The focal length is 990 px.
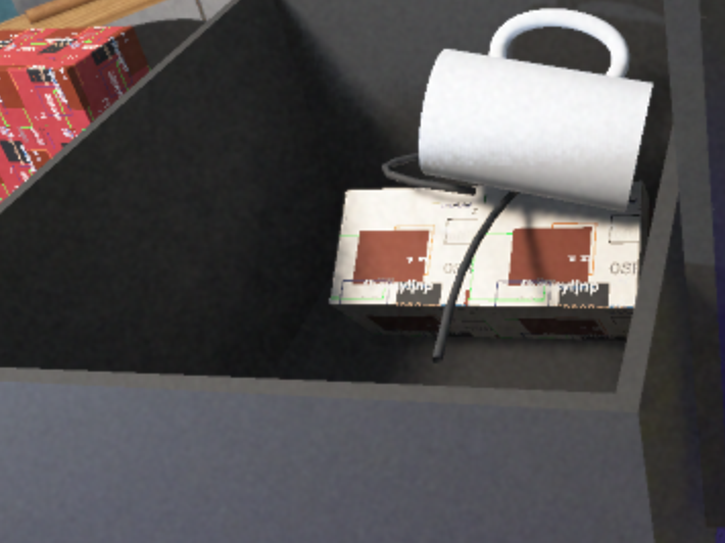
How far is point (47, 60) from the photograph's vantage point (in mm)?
621

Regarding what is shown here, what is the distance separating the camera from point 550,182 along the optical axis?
0.522 m

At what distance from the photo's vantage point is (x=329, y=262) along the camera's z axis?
74.6 centimetres

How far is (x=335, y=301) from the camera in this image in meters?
0.613

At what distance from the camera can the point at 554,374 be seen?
59.5cm

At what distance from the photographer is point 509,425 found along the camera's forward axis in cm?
27.0
